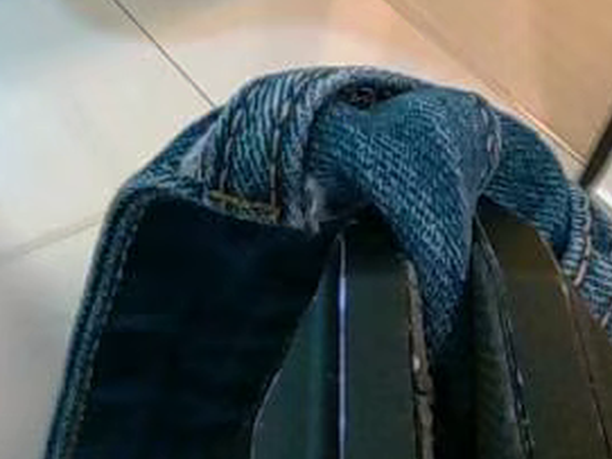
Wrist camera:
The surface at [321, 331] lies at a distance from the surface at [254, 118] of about 3.4 cm.
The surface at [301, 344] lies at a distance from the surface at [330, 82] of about 3.5 cm.
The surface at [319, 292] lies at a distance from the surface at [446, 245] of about 1.3 cm.
